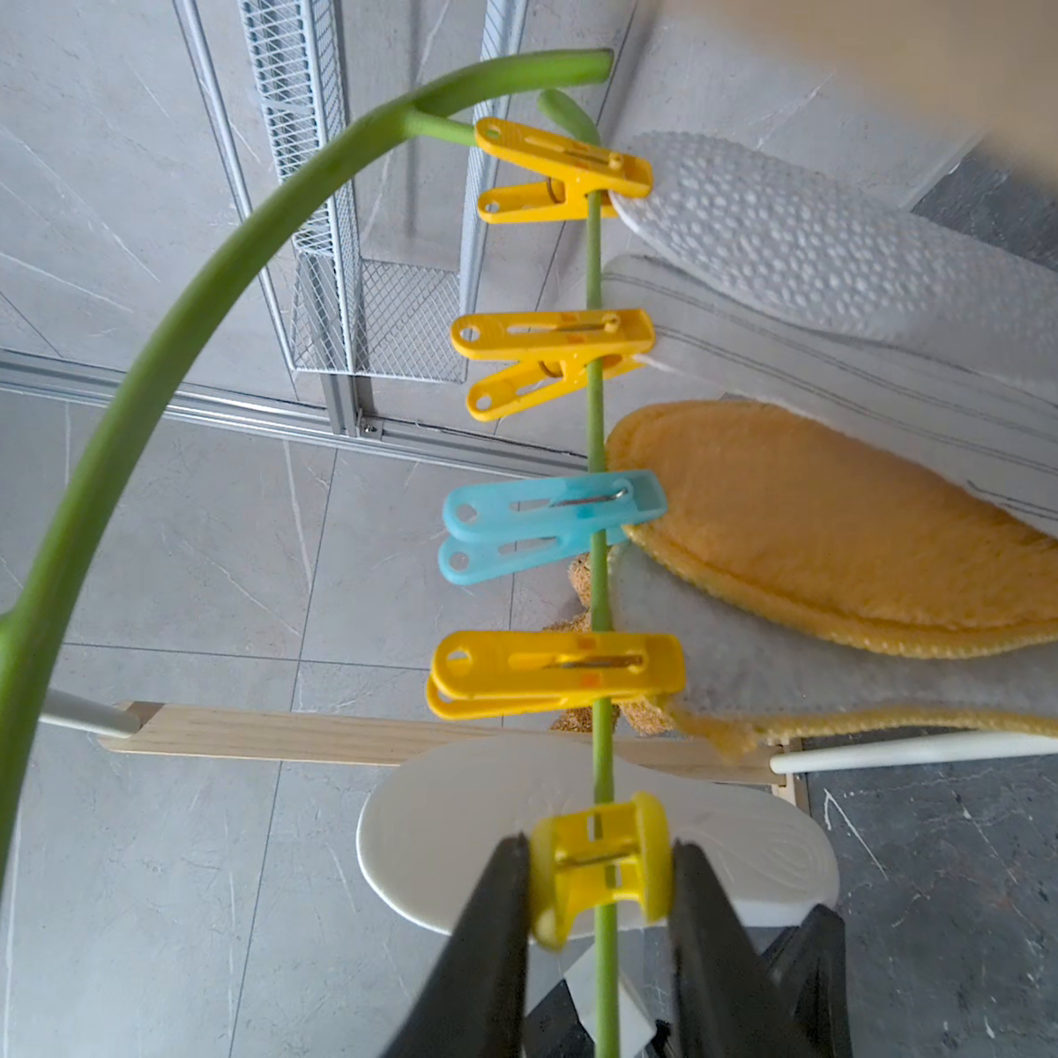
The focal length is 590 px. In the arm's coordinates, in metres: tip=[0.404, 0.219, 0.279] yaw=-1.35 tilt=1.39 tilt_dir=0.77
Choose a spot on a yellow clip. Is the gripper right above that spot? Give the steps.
Yellow clip: pixel (597, 865)
Where the gripper would land: (610, 868)
Gap right in the image ≈ -0.002 m
Gap up in the image ≈ -0.001 m
Image right, in the arm's axes = (cos(yaw), sin(yaw)) = (cos(-1.35), sin(-1.35)) = (0.219, -0.976)
Image up, in the arm's axes = (-sin(yaw), cos(yaw)) = (0.976, 0.219)
Move = gap right × image right + gap up × image up = -0.002 × (0.219, -0.976) + (-0.001) × (0.976, 0.219) = (-0.001, 0.002) m
Target = tip + move = (0.404, 0.219) + (-0.001, 0.002) = (0.403, 0.221) m
Length of the move = √((-0.001)² + 0.002²) = 0.002 m
Lined up (within 0.02 m)? 0.002 < 0.02, so yes
